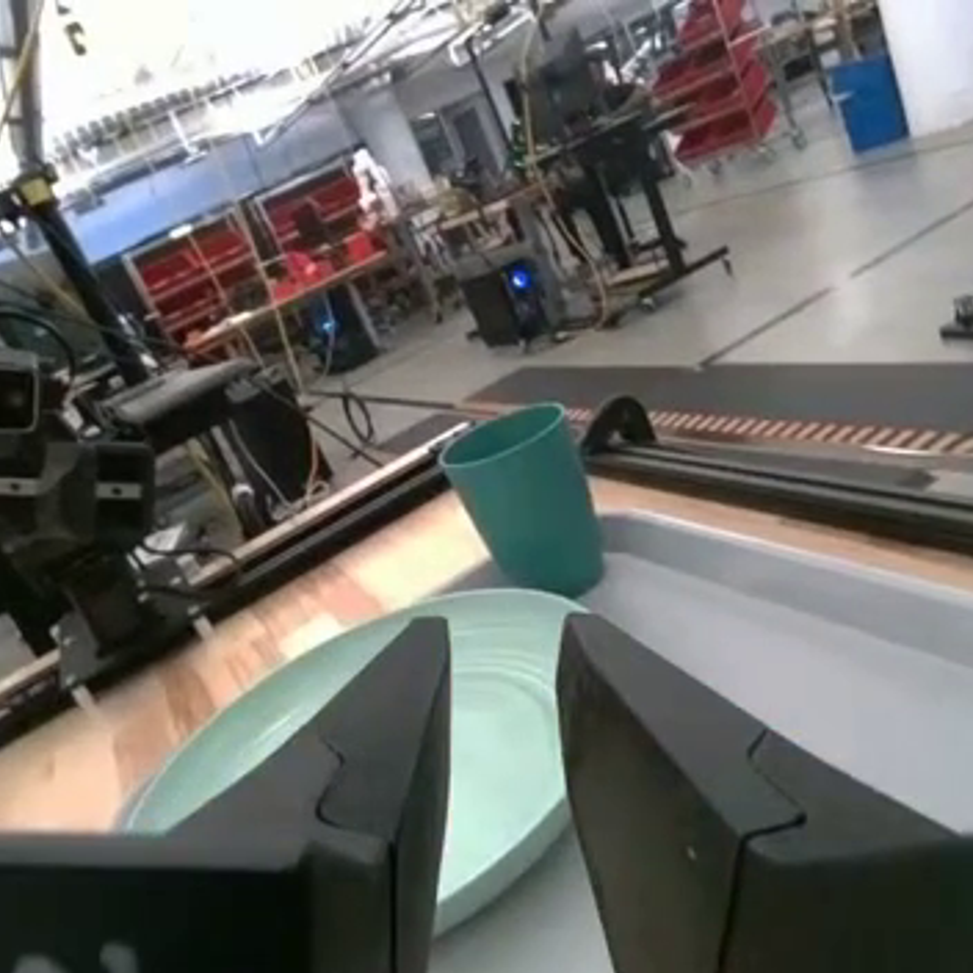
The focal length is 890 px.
Compute the distance along the gripper's forward axis from the finger tips to the cup located at (509, 465). Measure in cm.
40
So is the cup located at (509, 465) left of the fingers, or right of them?
right
